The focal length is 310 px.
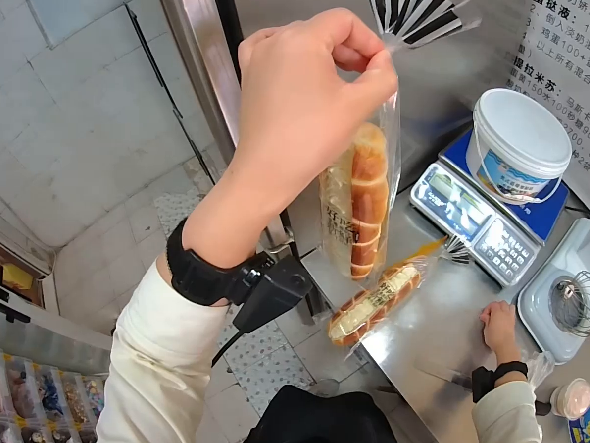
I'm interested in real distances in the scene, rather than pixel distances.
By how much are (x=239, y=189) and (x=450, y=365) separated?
0.62 metres

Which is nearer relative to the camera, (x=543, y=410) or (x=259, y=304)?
(x=259, y=304)

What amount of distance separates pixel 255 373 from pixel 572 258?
1.28 metres

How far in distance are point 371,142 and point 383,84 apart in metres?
0.07

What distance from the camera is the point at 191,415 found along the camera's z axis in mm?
207

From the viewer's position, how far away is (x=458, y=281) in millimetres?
586

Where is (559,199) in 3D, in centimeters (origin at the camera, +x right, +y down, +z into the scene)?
(65.7, -6.3, 54.2)

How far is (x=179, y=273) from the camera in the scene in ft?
0.61

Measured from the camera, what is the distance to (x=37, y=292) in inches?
58.08

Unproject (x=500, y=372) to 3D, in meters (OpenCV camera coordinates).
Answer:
(0.347, 0.253, 0.381)

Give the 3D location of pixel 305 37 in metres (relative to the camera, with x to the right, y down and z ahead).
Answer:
(0.004, -0.090, 0.129)

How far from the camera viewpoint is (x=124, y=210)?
70.34 inches

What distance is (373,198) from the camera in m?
0.26

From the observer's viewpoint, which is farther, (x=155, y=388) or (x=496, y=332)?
(x=496, y=332)

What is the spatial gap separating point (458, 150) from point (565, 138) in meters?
0.27

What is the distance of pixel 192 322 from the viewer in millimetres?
201

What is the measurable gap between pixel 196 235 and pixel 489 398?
47.6cm

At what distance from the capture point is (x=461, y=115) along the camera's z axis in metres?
0.67

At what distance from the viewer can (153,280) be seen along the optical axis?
202 millimetres

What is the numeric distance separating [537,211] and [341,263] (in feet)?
1.72

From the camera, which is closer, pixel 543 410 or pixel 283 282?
pixel 283 282
